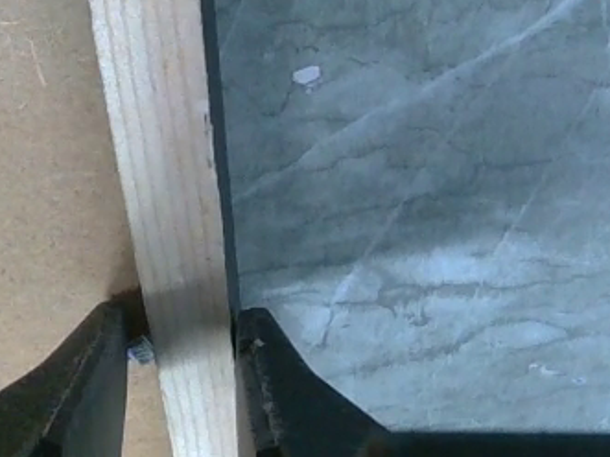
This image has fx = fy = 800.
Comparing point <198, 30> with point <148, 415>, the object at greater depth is point <148, 415>.
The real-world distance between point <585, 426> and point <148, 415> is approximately 100mm.
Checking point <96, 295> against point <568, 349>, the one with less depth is point <96, 295>.
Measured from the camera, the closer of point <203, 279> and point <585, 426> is point <203, 279>.
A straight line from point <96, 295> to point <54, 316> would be 11mm long.
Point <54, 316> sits 151mm from the camera.
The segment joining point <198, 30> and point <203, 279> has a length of 44mm.
